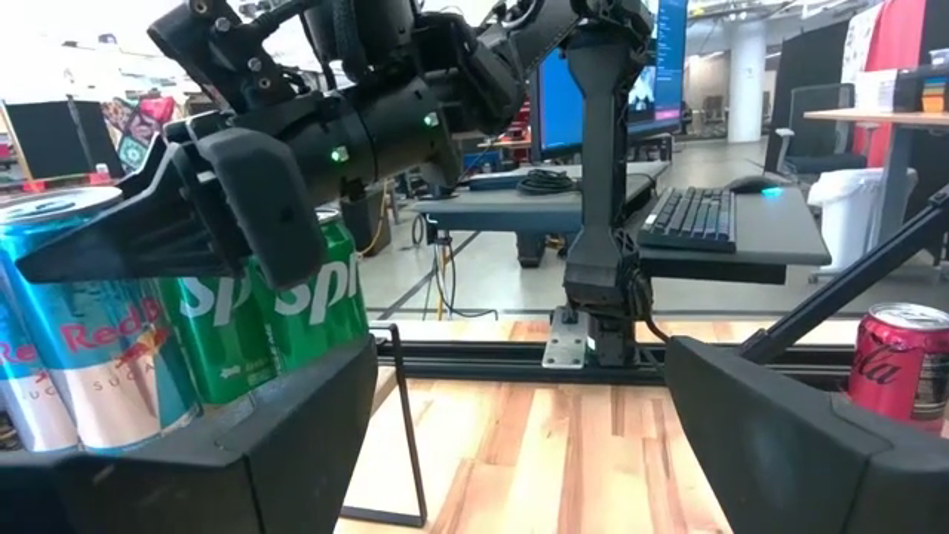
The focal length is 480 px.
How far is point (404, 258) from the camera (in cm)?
426.8
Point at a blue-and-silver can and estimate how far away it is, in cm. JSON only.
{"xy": [82, 349], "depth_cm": 21.5}
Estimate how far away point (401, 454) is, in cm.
48.8
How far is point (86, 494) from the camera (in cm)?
3.7
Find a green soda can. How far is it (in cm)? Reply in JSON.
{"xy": [275, 321], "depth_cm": 28.1}
